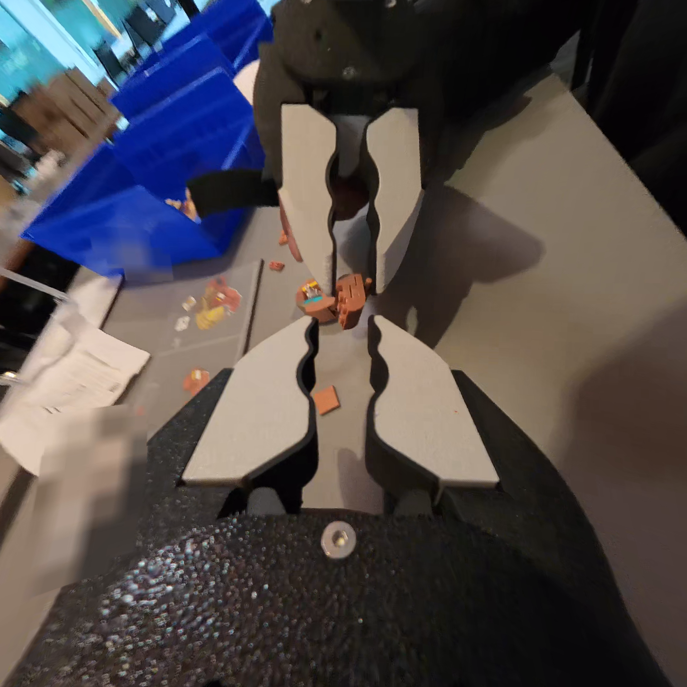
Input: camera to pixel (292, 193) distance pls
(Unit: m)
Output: The camera is 0.139 metres from pixel (292, 193).
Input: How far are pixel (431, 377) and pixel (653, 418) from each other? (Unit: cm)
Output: Best guess: 12.1 centimetres.
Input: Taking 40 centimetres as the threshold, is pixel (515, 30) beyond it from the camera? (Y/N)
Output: N
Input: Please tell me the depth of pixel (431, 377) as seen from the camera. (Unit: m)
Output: 0.090 metres or so.
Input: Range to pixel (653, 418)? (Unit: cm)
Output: Depth: 13.0 centimetres.
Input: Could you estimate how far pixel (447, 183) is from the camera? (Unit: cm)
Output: 25.1 centimetres.
